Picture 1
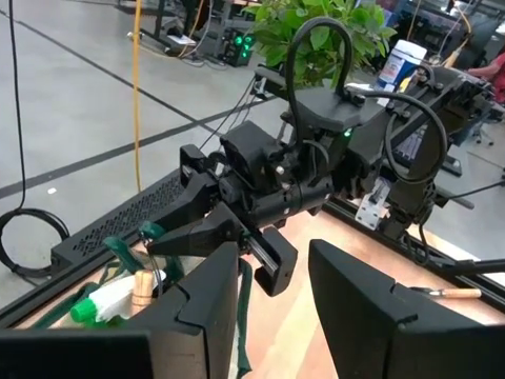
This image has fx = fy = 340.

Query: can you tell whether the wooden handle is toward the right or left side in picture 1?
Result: Left
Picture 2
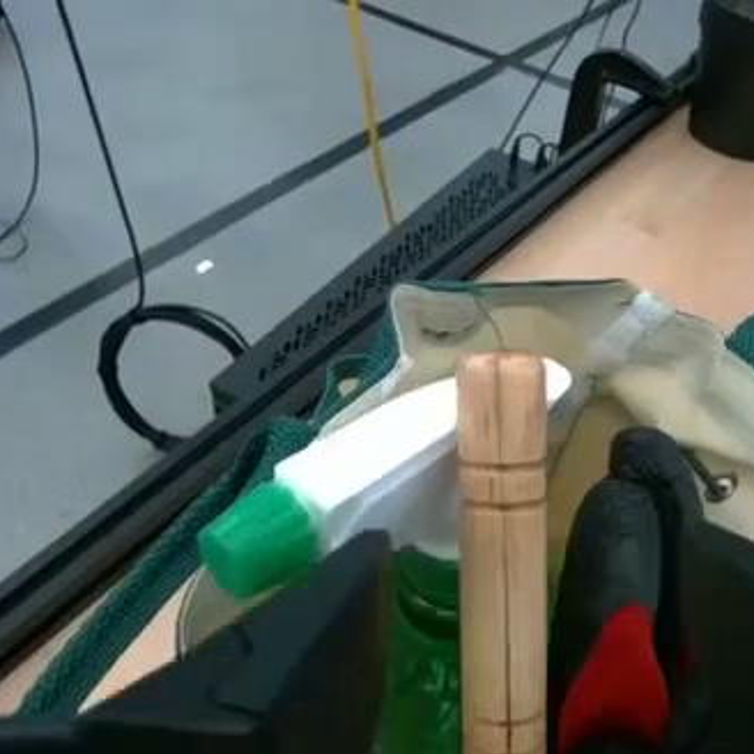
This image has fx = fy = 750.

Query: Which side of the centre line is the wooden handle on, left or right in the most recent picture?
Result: Right
